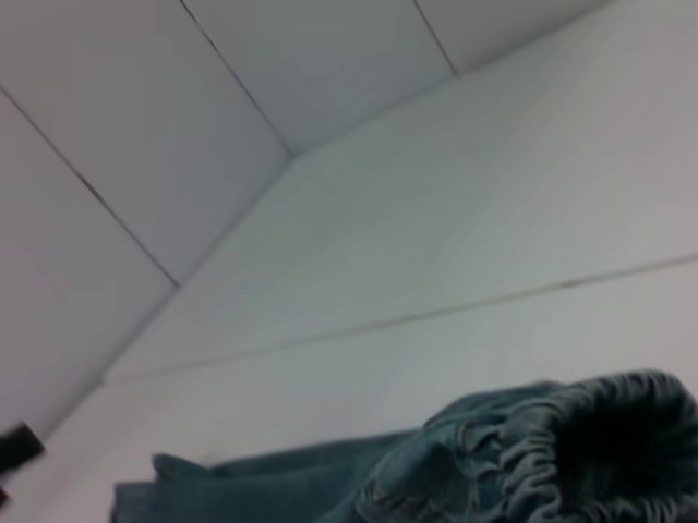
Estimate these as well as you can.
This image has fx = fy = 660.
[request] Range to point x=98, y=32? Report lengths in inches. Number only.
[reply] 39.0
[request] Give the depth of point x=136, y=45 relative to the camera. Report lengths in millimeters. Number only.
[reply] 1033
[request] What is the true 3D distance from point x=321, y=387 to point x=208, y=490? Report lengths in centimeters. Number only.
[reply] 11.6
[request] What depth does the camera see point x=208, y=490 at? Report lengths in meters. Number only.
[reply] 0.497
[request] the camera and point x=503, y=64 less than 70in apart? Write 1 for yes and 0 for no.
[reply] 1
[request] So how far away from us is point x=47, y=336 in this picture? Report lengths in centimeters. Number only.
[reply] 89.4
